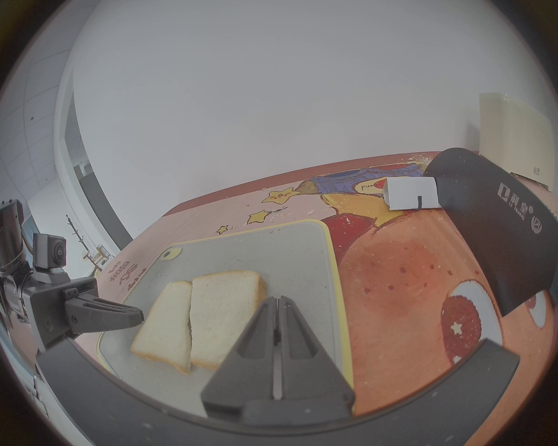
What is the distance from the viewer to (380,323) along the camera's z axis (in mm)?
62

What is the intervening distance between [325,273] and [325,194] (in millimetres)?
141

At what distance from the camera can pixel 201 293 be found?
0.325ft

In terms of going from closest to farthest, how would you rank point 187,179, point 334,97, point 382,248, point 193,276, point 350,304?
1. point 350,304
2. point 382,248
3. point 193,276
4. point 334,97
5. point 187,179

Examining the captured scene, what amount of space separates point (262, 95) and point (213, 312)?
1.366 feet

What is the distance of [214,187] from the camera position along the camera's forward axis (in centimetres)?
46.5

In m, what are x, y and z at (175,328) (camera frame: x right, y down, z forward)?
(-0.070, 0.073, 0.077)

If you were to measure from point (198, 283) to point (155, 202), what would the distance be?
0.726m

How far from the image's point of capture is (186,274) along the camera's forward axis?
14.3 centimetres

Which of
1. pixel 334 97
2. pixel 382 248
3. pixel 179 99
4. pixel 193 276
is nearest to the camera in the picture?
pixel 382 248

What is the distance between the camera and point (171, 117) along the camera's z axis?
357 mm

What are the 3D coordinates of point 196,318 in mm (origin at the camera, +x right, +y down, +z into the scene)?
(-55, 65, 82)

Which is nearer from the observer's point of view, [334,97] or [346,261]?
[346,261]

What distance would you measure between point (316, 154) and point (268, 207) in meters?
0.212

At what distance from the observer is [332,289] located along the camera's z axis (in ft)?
0.288

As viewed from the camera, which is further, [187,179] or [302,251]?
[187,179]

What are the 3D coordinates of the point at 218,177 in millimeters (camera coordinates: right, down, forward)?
(-187, -141, 442)

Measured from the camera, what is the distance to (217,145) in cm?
38.4

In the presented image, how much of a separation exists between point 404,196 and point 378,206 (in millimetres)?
31

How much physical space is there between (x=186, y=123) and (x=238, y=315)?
0.525 metres

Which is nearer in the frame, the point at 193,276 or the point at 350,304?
the point at 350,304

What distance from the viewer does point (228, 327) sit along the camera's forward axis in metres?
0.073

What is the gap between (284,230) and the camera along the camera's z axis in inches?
6.24
